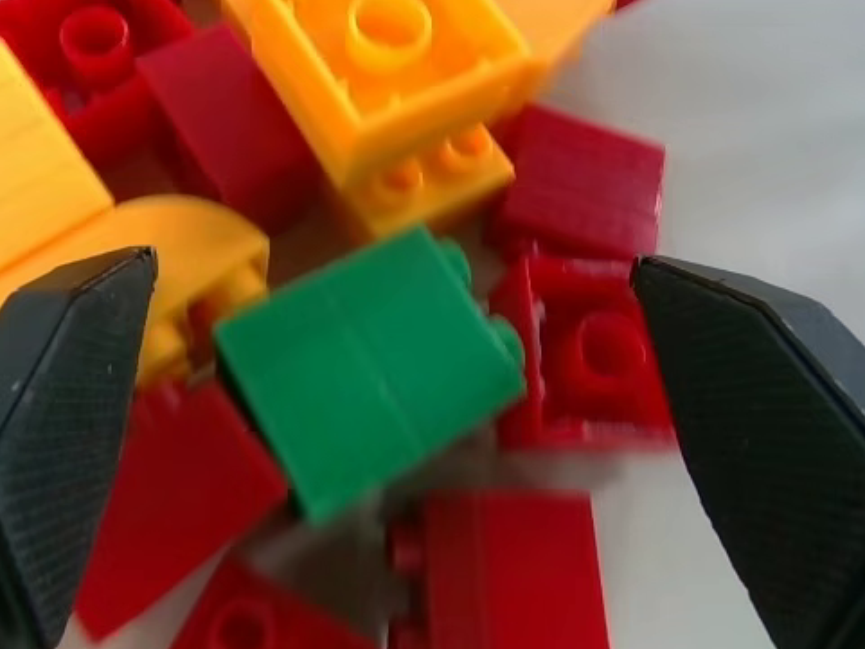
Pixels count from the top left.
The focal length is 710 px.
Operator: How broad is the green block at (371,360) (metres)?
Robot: Maybe 0.039 metres.
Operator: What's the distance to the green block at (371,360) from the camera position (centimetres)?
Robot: That's 10.6 centimetres.
